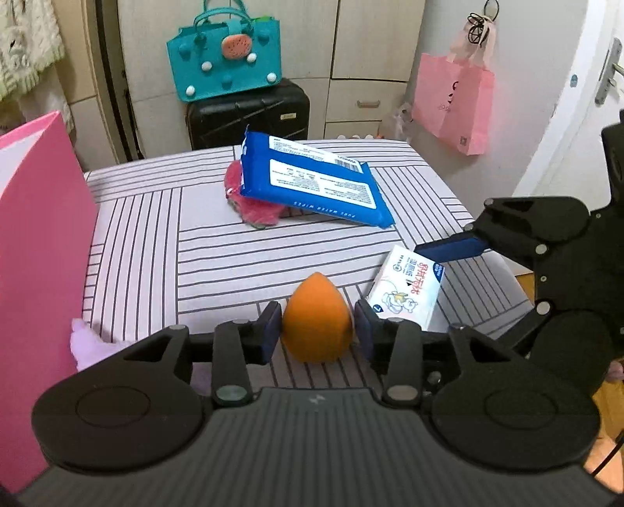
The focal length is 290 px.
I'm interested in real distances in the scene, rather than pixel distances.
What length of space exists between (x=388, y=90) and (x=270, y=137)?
3.305ft

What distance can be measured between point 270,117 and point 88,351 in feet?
2.481

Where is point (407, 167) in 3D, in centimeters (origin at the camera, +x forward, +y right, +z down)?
(31.9, 10.8, -8.5)

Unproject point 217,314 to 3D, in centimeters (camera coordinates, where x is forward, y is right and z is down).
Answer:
(17.8, -6.3, 4.8)

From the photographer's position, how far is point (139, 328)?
0.530 ft

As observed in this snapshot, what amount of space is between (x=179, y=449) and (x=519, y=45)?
0.906 meters

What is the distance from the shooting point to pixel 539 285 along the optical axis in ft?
0.369

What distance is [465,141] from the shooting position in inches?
28.12

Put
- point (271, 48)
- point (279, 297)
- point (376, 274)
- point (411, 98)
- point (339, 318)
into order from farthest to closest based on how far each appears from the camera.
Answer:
1. point (411, 98)
2. point (271, 48)
3. point (376, 274)
4. point (279, 297)
5. point (339, 318)

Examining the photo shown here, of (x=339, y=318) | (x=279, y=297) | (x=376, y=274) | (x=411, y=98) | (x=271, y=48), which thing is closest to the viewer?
(x=339, y=318)

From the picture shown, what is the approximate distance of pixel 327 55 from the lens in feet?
2.830

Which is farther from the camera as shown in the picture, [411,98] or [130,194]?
[411,98]

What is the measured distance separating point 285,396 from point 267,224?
7.10 inches

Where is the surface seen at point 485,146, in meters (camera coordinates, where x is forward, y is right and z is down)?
(0.714, 0.501, -0.277)

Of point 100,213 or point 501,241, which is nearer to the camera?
point 501,241

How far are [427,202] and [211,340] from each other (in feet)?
0.818

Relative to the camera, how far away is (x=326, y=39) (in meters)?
0.812

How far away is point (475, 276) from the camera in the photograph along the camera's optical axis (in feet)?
0.721

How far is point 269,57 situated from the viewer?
667 mm

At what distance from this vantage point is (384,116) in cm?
112.8

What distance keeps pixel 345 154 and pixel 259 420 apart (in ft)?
1.003

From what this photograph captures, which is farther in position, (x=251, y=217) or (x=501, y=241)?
(x=251, y=217)

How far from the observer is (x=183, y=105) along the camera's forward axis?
827 mm
